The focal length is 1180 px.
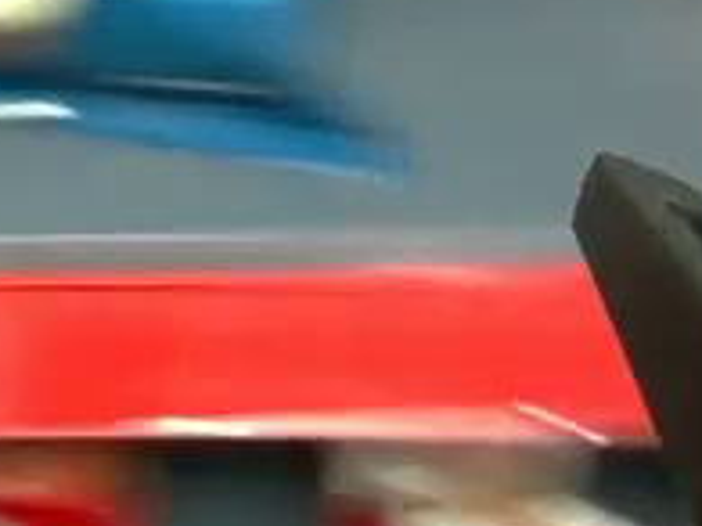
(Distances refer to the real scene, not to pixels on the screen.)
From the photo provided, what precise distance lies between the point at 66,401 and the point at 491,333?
103 mm

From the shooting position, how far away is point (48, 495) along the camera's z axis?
1.890 ft

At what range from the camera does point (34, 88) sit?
0.999ft

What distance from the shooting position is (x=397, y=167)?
0.32 meters

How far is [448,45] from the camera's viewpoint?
361mm

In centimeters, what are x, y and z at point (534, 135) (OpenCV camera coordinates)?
(4.7, -3.5, 33.4)

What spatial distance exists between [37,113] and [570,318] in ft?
0.47

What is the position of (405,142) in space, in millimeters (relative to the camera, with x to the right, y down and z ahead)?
(13, -33, 324)

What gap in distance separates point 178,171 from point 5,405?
75 millimetres

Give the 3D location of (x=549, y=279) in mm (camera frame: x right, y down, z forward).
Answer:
(45, 3, 302)

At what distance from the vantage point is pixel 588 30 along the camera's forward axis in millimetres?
374

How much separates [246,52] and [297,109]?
0.02 metres

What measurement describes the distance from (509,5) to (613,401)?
131 mm

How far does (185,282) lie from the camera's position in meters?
0.28

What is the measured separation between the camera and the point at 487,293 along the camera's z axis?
299mm

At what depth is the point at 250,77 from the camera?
306mm

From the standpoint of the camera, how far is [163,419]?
0.29 metres
